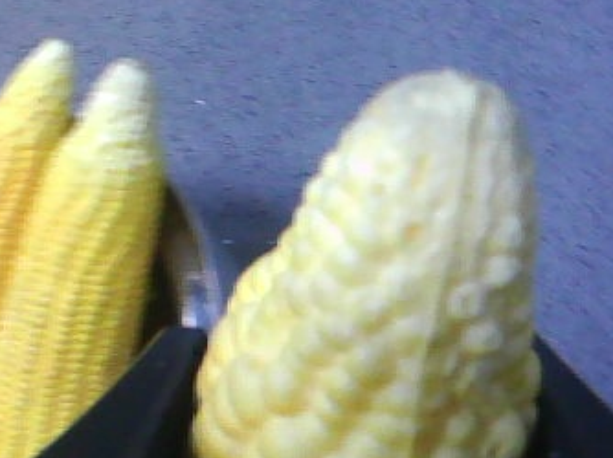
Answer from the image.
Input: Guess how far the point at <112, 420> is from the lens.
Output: ~9.1 centimetres
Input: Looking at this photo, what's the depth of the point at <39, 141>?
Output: ~33.3 centimetres
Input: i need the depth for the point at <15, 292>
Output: ~32.6 centimetres
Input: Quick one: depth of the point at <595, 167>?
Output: ~46.2 centimetres
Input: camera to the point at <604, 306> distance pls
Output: ~42.7 centimetres
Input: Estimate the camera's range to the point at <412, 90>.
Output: ~9.5 centimetres
